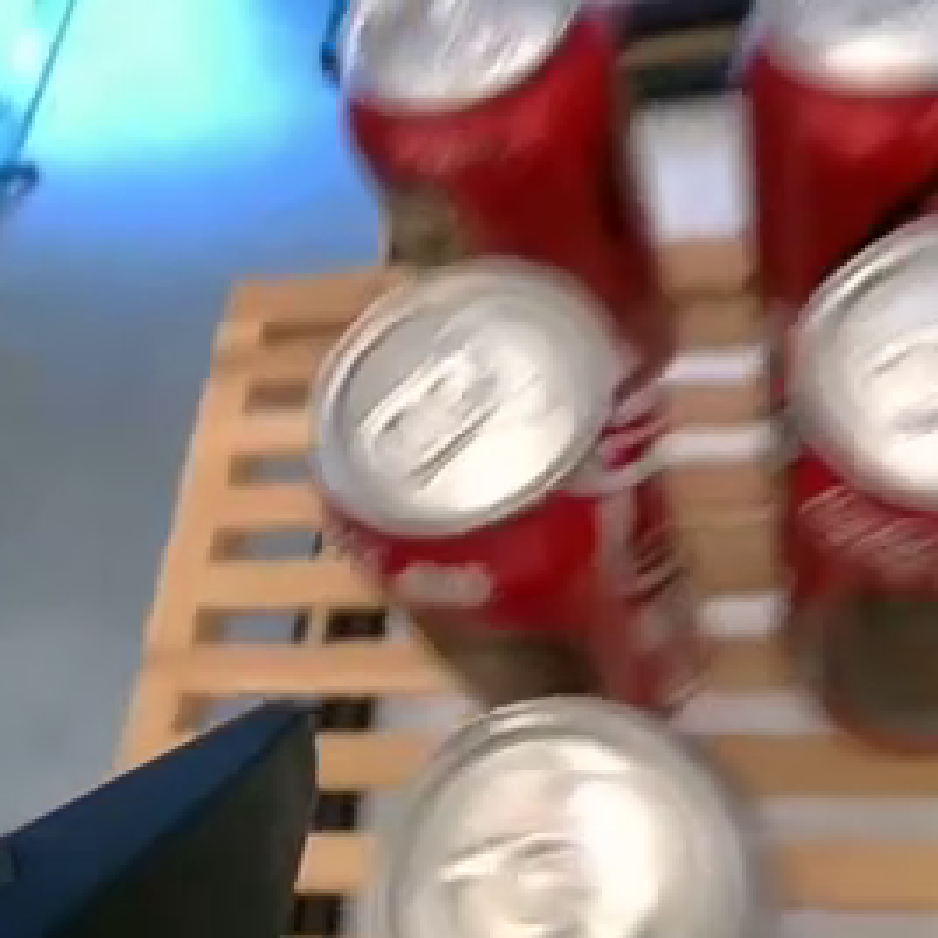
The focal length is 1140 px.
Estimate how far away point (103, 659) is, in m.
1.58
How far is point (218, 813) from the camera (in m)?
0.08
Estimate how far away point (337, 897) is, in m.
0.30
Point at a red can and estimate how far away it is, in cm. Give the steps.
Location: (481, 33)
Edge pixels: (378, 189), (625, 143)
Apparent size = √((625 - 378)² + (189 - 143)²) = 251 px
Real size ≈ 5.6 cm
Depth = focal length · real size / apparent size = 1140 · 5.6 / 251 = 25.4 cm
